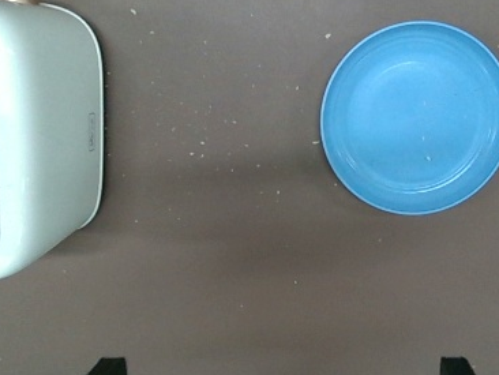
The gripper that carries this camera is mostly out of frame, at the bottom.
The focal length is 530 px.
Aligning the claw with the toaster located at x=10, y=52 in the gripper's own frame takes 8.5 inches to the left and 5.0 inches up.
Aligning the claw with the blue plate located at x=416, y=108 in the gripper's own frame takes 4.4 inches to the right and 3.5 inches up.
Along where the gripper points, the separation between its tips and the toaster is 9.1 inches.
